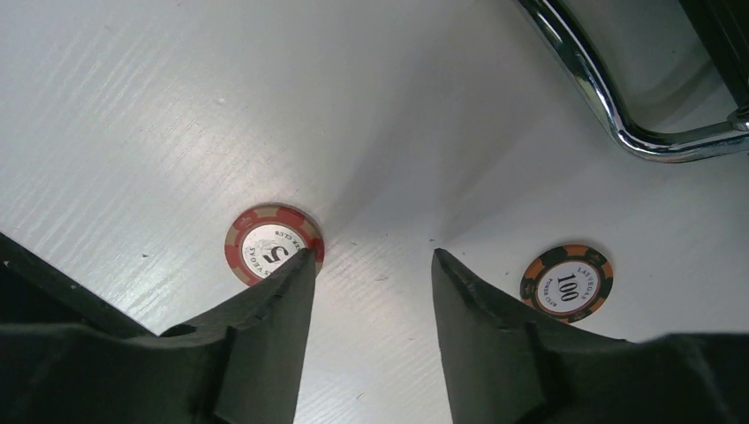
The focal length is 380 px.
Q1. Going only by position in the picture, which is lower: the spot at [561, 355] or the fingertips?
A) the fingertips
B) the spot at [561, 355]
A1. B)

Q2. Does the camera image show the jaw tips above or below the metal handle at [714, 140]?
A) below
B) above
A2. A)

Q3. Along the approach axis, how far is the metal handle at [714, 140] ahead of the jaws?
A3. 1.2 centimetres

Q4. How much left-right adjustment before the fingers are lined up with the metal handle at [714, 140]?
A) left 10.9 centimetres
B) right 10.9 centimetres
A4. B)

